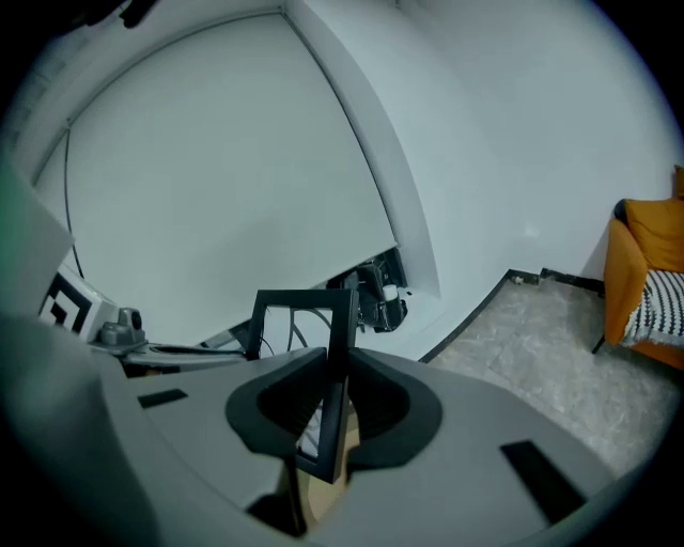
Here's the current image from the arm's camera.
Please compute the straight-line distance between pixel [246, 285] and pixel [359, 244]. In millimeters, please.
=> ~516 millimeters.
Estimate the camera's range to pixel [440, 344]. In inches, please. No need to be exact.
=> ~32 inches.
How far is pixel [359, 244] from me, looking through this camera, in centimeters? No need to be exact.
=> ~72 centimeters.
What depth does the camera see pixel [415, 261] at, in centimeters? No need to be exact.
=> ~76 centimeters.
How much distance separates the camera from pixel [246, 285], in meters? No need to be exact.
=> ~0.59 meters.
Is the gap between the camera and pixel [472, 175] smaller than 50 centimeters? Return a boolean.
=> False
